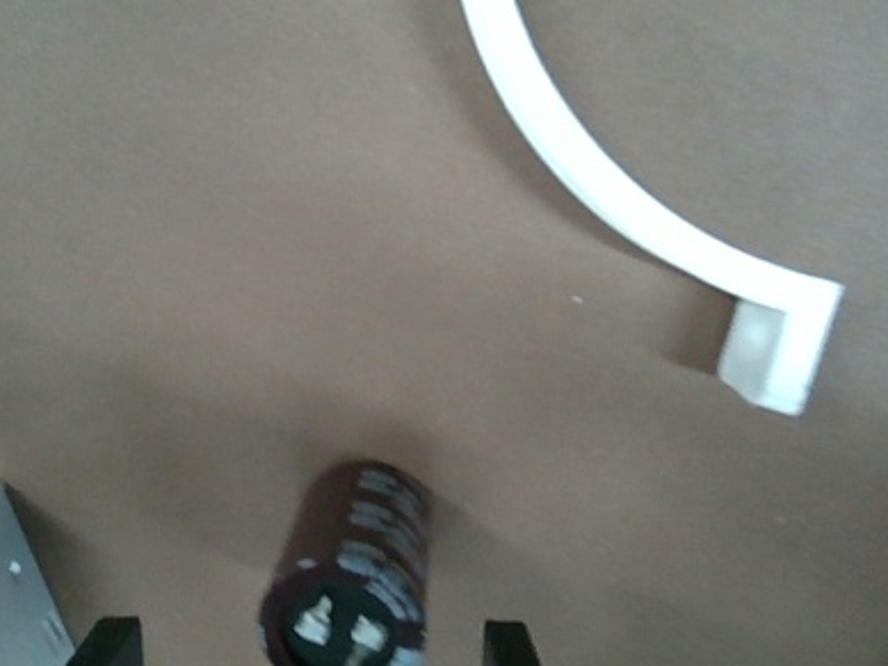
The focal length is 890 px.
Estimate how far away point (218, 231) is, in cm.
18.4
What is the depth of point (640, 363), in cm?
18.3
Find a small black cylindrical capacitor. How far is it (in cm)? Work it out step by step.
Location: (341, 628)
Endpoints: (274, 576), (424, 582)
Size in the image = √((424 - 274)² + (582 - 576)²) = 150 px
Real size ≈ 2.8 cm
Distance = focal length · real size / size in the image = 890 · 2.8 / 150 = 16.6 cm
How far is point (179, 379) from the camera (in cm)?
19.4
